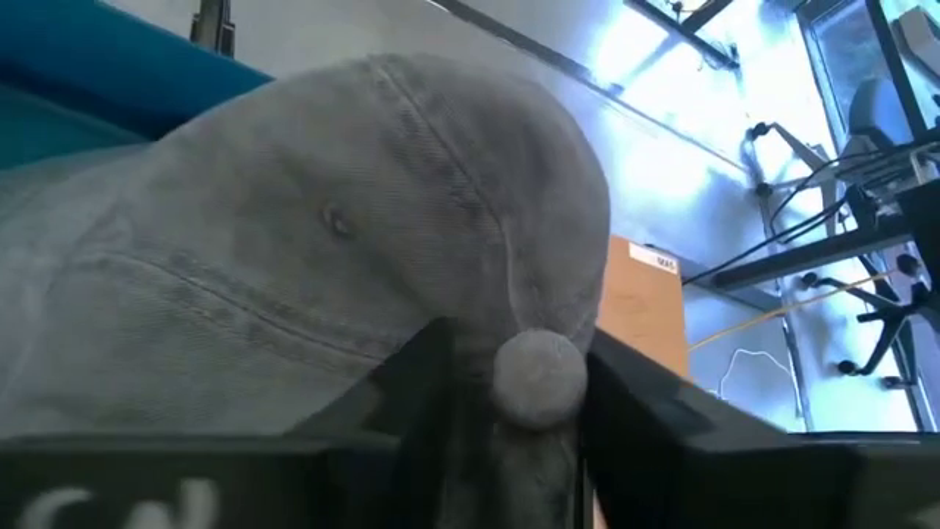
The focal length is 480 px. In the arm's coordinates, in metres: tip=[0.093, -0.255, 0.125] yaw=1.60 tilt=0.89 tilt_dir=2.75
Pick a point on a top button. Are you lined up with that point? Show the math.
Top button: pixel (539, 369)
Where the gripper would land if lowered vertically: (516, 346)
Gap right in the image ≈ -0.010 m (as if seen from straight overhead; perspective puts the point's pixel right of the landing spot)
Gap up in the image ≈ -0.011 m
Image right, in the arm's axes = (cos(yaw), sin(yaw)) = (cos(1.60), sin(1.60)) = (-0.029, 1.000)
Image up, in the arm's axes = (-sin(yaw), cos(yaw)) = (-1.000, -0.029)
Move = gap right × image right + gap up × image up = -0.010 × (-0.029, 1.000) + (-0.011) × (-1.000, -0.029) = (0.011, -0.010) m
New position = tip + move = (0.093, -0.255) + (0.011, -0.010) = (0.104, -0.265) m
Distance to move = √(0.011² + (-0.010)²) = 0.015 m
Lined up (within 0.02 m)? 0.015 < 0.02, so yes
